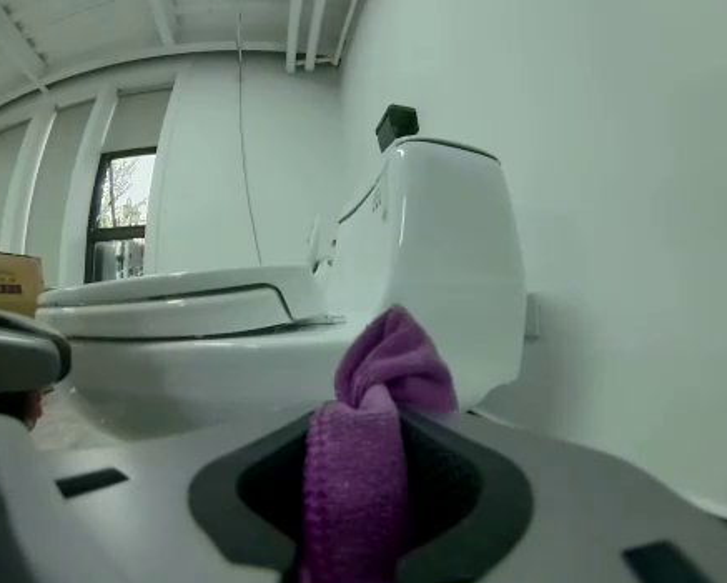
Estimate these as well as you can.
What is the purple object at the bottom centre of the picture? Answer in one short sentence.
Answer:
It is a purple cloth.
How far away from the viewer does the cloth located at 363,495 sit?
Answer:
73 mm
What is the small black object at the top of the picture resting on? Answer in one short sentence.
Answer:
It is resting on top of the toilet tank.
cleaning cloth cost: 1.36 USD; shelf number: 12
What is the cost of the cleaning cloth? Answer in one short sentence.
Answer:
The cleaning cloth costs 1.36 USD.
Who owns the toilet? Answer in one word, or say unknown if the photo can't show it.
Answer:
Unknown
